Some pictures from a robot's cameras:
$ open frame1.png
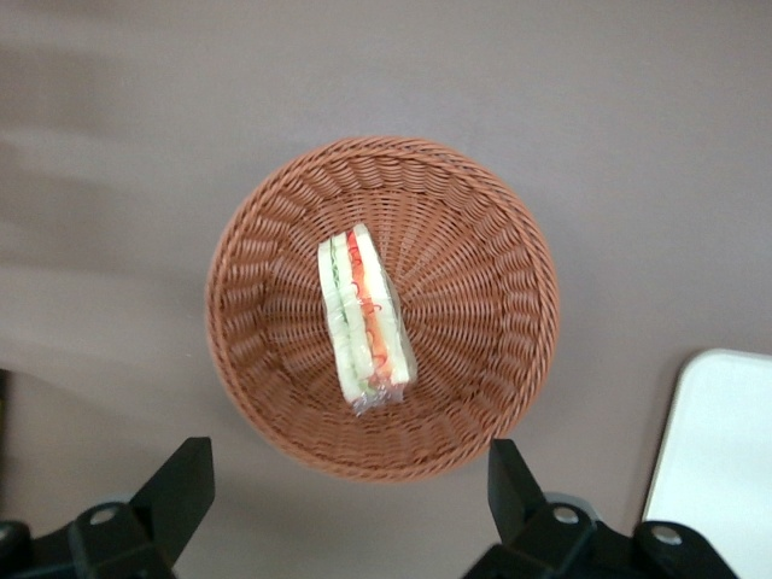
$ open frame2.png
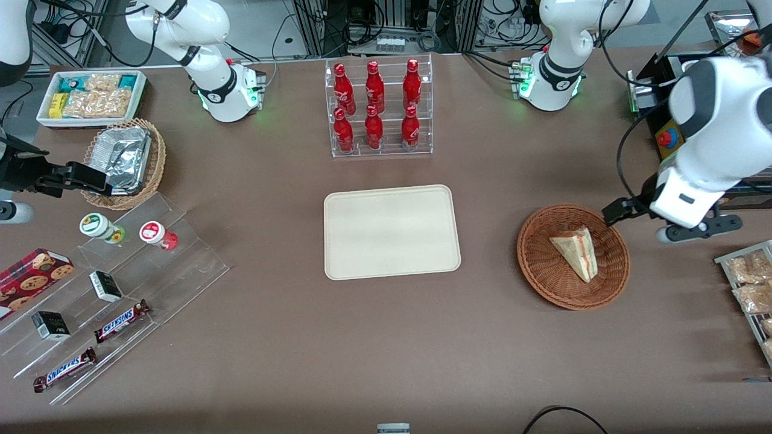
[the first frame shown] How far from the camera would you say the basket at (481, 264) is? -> Its depth is about 420 mm.
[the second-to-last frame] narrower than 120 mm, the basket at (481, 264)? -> no
